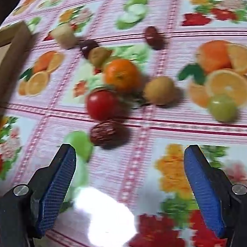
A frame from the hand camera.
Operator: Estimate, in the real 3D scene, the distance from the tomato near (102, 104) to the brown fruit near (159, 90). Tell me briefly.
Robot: 5.2cm or so.
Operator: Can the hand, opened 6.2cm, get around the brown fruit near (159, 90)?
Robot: Yes
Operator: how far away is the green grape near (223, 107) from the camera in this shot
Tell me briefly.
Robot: Around 15.7cm.
